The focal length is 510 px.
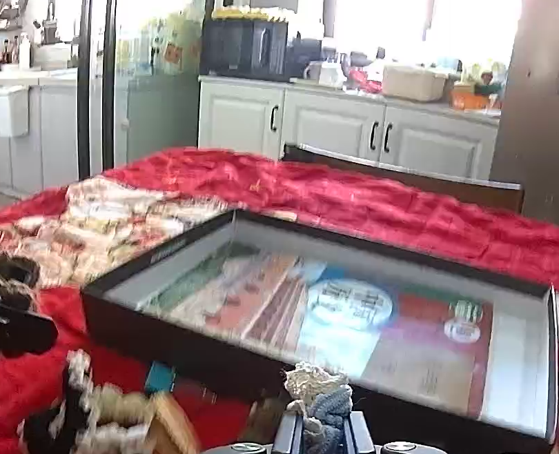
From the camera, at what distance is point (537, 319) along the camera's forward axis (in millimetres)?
390

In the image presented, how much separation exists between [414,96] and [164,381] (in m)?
1.883

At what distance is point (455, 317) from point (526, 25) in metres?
1.237

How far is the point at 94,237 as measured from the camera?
539mm

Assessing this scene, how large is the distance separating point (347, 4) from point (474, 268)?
229.0 cm

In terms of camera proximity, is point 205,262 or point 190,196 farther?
point 190,196

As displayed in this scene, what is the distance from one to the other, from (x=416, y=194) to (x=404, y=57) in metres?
1.709

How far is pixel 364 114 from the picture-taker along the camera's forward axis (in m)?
1.999

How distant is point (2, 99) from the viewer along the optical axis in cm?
272.4

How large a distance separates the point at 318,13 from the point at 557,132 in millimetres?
1485

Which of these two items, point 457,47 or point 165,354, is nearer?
point 165,354

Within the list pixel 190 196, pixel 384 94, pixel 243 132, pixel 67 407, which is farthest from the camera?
pixel 243 132

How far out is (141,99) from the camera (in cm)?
221.3

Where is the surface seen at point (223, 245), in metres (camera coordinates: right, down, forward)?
(-0.055, 0.017, 0.509)

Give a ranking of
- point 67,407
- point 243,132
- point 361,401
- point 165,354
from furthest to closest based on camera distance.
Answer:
point 243,132
point 165,354
point 361,401
point 67,407

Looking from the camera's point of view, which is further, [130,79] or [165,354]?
[130,79]

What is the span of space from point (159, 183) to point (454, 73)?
65.34 inches

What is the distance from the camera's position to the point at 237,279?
1.475ft

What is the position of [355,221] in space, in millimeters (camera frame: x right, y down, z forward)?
(91, -7, 621)

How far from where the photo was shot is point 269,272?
0.464 metres

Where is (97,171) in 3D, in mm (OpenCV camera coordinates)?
(-787, -256, 2134)

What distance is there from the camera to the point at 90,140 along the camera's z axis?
6.814 feet

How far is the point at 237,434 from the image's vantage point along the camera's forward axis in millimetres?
278
